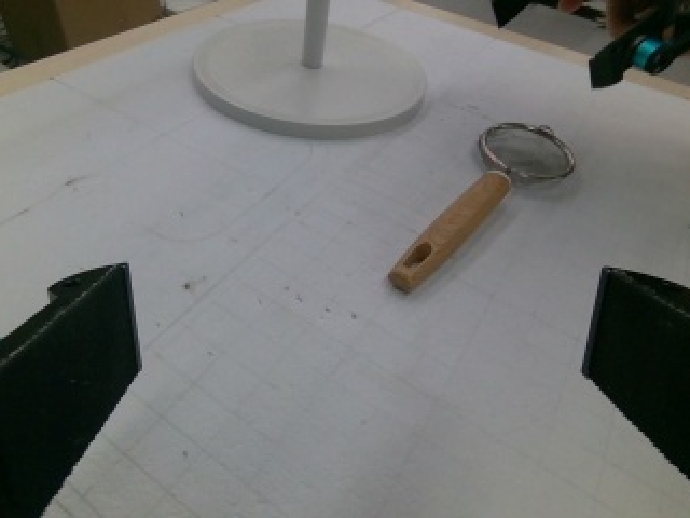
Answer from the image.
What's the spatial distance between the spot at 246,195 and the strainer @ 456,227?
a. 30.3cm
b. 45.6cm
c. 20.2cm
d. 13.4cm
d
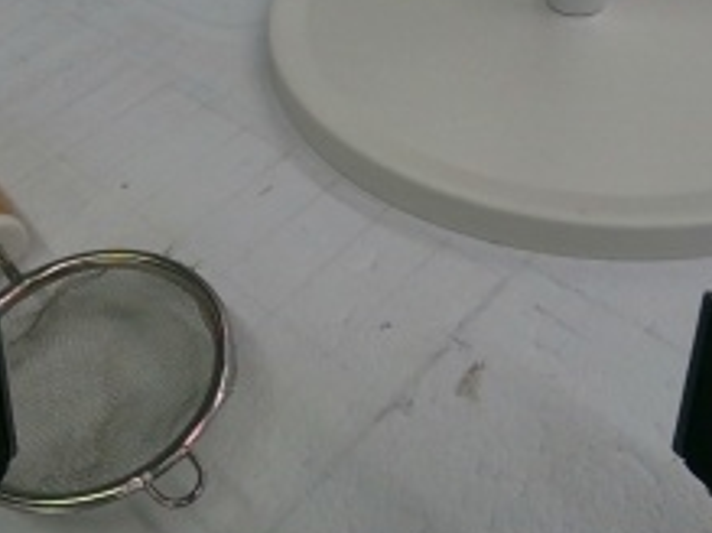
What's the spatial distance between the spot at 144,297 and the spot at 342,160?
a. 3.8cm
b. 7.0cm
b
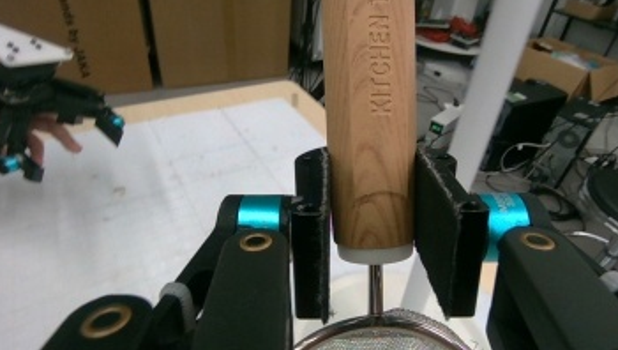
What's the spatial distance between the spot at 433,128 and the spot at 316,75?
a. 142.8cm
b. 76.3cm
b
